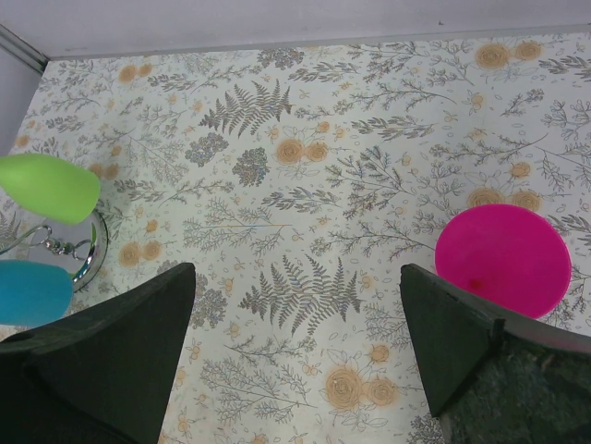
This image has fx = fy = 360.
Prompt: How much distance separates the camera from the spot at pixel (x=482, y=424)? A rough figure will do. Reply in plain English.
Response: The range from the camera to the spot at pixel (x=482, y=424) is 8 cm.

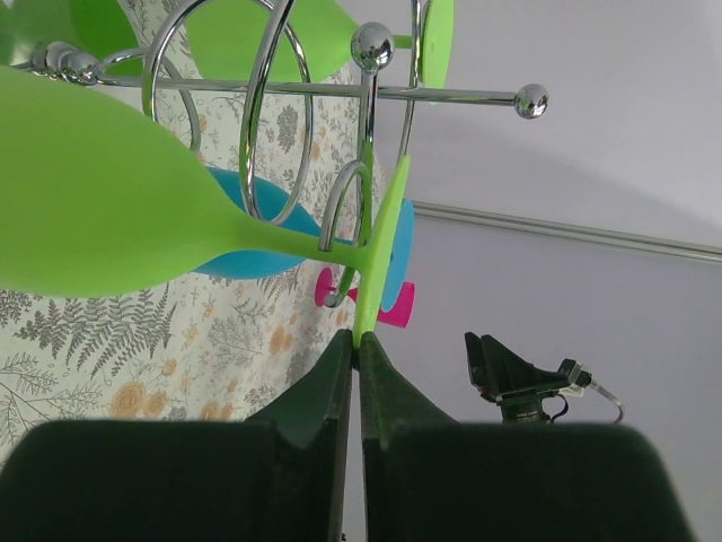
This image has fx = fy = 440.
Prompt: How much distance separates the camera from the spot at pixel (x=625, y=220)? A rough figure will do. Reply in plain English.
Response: The range from the camera to the spot at pixel (x=625, y=220) is 99 cm.

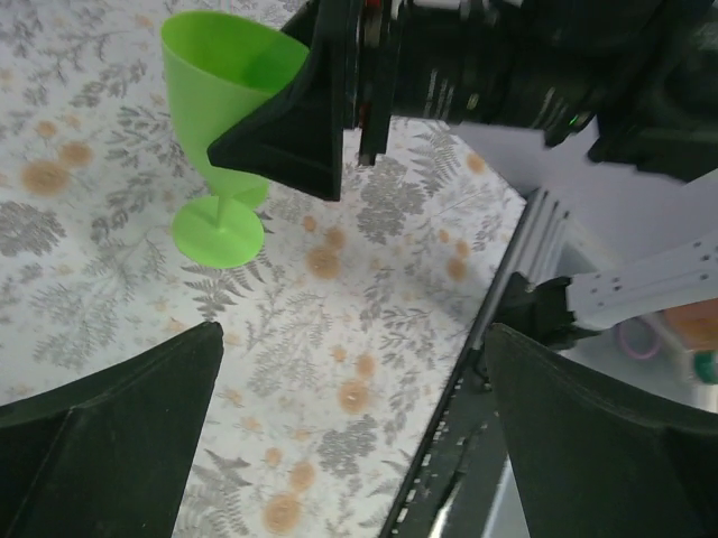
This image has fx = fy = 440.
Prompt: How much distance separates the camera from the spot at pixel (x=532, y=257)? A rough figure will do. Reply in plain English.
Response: The range from the camera to the spot at pixel (x=532, y=257) is 76 cm.

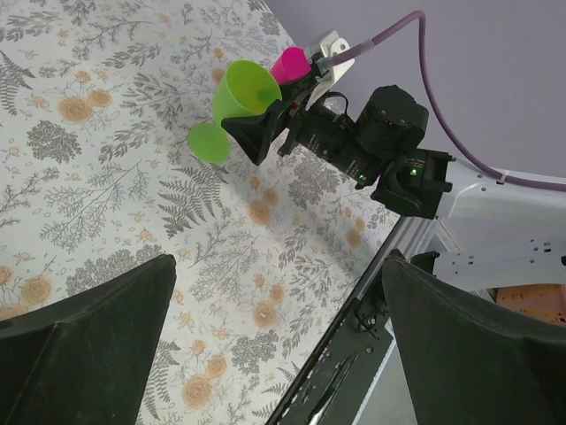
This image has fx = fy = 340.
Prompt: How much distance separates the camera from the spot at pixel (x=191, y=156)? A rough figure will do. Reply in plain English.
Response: The range from the camera to the spot at pixel (x=191, y=156) is 56 cm.

